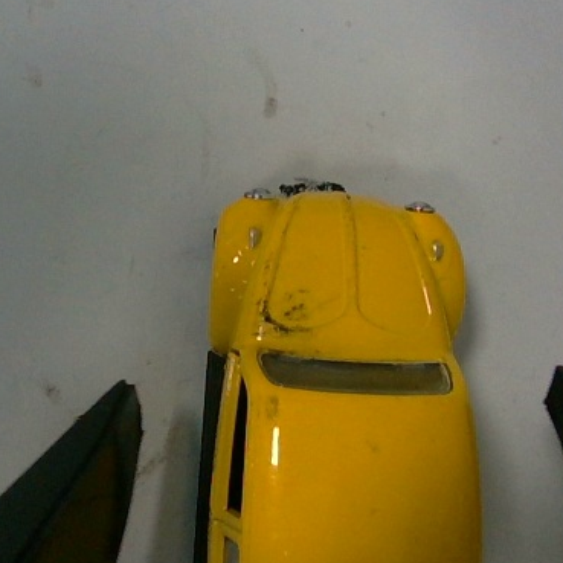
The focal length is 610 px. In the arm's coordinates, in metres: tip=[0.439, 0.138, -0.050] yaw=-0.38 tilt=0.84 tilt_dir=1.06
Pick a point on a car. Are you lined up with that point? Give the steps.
Car: at (337, 412)
Where the gripper would land if lowered vertically: (316, 387)
Gap right in the image ~ 0.001 m
Gap up in the image ~ -0.004 m
Image right, in the arm's axes = (cos(yaw), sin(yaw)) = (cos(-0.38), sin(-0.38)) = (0.929, -0.371)
Image up, in the arm's axes = (-sin(yaw), cos(yaw)) = (0.371, 0.929)
Move = gap right * image right + gap up * image up = 0.001 * (0.929, -0.371) + (-0.004) * (0.371, 0.929) = (-0.001, -0.004) m
Target = tip + move = (0.439, 0.138) + (-0.001, -0.004) = (0.438, 0.134) m
Length of the move = sqrt((-0.001)**2 + (-0.004)**2) = 0.004 m
Lined up (within 0.02 m)? 0.004 < 0.02, so yes
